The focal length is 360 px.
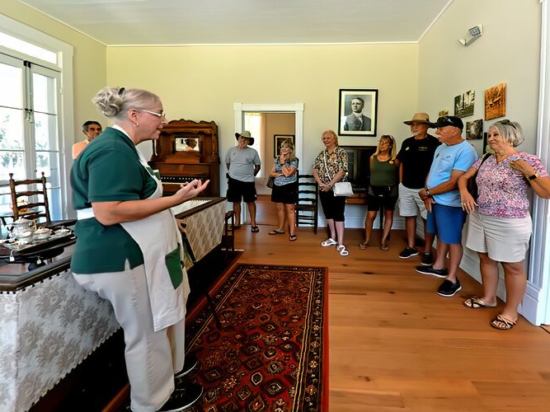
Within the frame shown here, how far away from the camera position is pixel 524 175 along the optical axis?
2275mm

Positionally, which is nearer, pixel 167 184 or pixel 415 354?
pixel 415 354

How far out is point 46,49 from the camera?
4.93 meters

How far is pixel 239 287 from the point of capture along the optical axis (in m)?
3.23

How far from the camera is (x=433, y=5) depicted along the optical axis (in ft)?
14.2

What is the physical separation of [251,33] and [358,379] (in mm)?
5059

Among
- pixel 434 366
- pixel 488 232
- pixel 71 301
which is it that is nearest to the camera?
pixel 71 301

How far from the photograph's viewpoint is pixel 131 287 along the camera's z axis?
4.59ft

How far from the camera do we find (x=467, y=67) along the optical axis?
3.77 m

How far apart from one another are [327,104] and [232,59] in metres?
1.75

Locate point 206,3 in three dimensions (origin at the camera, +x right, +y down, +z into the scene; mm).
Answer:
(-830, -2463, 4456)

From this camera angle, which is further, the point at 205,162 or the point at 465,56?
the point at 205,162

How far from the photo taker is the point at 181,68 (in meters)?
6.16

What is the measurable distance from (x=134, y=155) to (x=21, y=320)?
0.70 m

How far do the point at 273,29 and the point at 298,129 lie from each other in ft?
5.14

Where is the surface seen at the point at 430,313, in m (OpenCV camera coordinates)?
(1.18, 0.81, 2.71)

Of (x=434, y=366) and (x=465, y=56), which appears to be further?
(x=465, y=56)

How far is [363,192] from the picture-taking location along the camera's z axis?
5588 mm

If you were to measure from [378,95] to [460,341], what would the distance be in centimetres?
445

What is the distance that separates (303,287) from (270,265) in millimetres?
704

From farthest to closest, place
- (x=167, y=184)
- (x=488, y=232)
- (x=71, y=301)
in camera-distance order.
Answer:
(x=167, y=184)
(x=488, y=232)
(x=71, y=301)

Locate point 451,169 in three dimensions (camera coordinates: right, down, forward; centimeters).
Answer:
(150, -31, 305)

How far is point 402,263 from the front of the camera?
3977 mm
